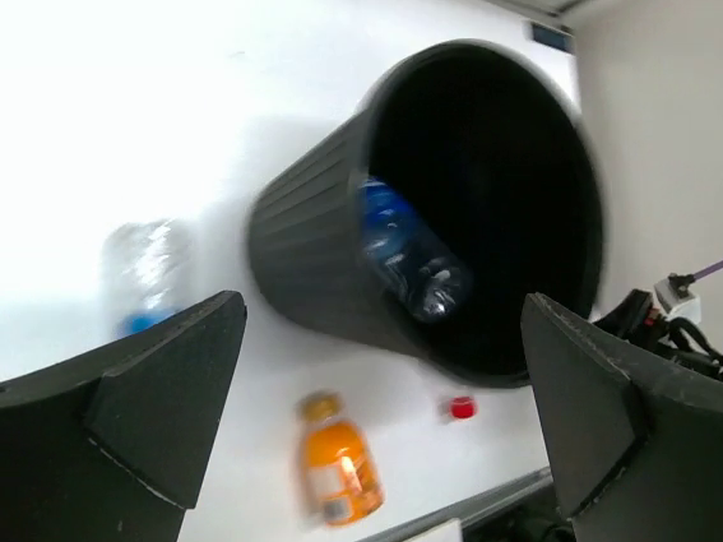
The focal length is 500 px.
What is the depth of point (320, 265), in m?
0.341
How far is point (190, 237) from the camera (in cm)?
47.8
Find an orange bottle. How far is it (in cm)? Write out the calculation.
Position in the image: (338, 466)
Edge pixels: (314, 395), (355, 519)
Apparent size = sqrt((355 - 314)^2 + (519 - 395)^2) = 131 px
Actual size: about 12.4 cm
Distance from the camera = focal length * actual size / apparent size = 500 * 12.4 / 131 = 47.3 cm
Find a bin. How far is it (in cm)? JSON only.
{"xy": [460, 128], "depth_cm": 44.4}
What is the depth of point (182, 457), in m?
0.109
